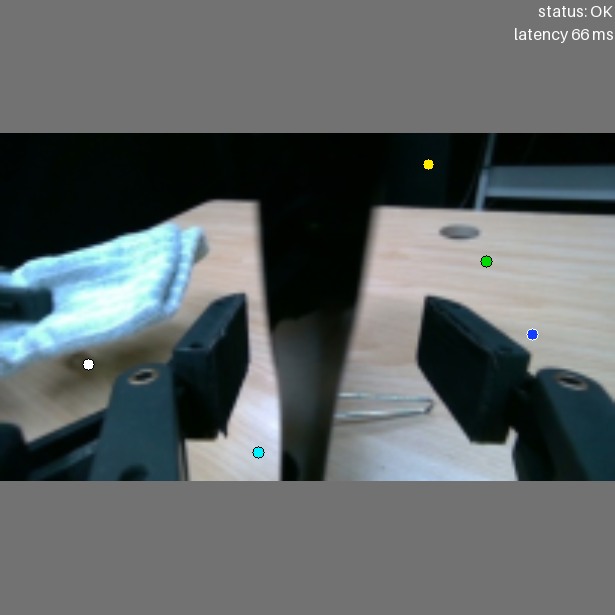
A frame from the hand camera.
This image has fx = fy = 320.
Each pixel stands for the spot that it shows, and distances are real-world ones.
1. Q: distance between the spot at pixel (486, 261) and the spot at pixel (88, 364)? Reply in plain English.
Around 16.7 inches.
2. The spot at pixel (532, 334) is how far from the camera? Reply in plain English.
Approximately 9.9 inches.
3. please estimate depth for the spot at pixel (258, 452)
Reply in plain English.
7.9 inches from the camera.
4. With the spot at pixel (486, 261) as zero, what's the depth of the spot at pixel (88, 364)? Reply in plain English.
Roughly -2.1 inches.
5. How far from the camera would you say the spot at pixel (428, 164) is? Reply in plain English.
Its depth is about 57.3 inches.
